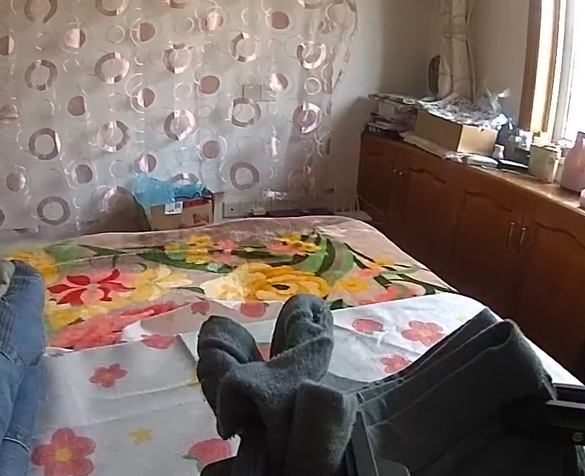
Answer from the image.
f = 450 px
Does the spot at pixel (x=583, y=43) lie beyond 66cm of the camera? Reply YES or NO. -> YES.
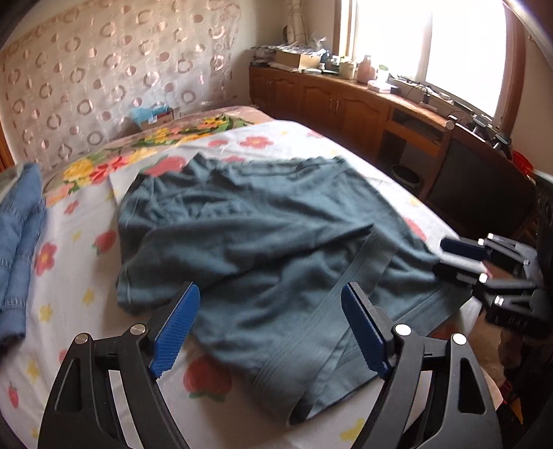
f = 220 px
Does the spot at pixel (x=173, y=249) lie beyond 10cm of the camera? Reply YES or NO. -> YES.
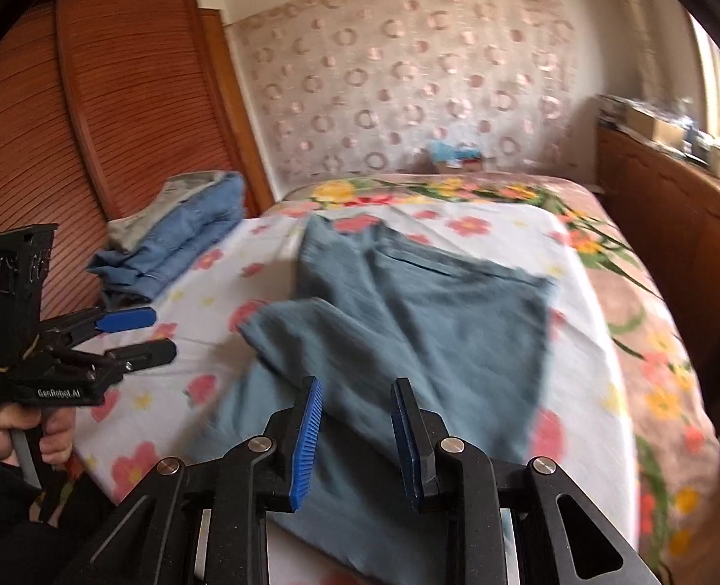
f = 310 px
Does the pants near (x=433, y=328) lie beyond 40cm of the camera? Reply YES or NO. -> NO.
